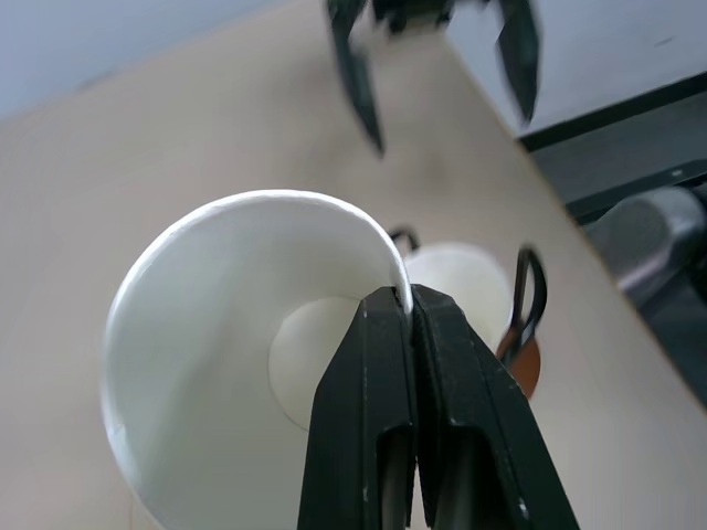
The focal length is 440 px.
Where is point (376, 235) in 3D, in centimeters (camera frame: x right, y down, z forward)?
(0.5, -0.6, 8.8)

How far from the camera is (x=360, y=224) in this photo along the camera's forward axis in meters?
0.09

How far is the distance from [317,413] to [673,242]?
47.1cm

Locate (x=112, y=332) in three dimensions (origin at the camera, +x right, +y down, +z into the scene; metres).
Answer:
(-0.048, 0.013, 0.086)

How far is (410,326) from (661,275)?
46.0cm

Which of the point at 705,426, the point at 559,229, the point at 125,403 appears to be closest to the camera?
the point at 125,403

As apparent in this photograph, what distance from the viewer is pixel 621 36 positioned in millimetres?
949

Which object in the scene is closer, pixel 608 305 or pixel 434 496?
pixel 434 496

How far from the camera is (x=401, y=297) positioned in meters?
0.09

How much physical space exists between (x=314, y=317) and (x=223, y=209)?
2.89 inches

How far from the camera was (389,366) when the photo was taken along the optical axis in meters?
0.07

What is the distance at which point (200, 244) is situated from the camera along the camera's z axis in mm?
96

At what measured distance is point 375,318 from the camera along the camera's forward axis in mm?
76

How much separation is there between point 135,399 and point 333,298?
0.08 m

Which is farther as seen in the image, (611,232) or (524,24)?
(611,232)

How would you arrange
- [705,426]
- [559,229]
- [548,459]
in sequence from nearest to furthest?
1. [548,459]
2. [705,426]
3. [559,229]

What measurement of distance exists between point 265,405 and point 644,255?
0.43 metres

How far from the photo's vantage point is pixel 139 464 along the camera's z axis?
85mm

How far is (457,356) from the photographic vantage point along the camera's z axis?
0.07 meters

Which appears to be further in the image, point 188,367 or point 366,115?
point 366,115

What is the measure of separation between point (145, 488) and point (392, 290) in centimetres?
6.1

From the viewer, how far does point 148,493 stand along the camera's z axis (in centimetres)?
8.2

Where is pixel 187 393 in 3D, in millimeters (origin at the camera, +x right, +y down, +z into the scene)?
(-41, 31, 107)
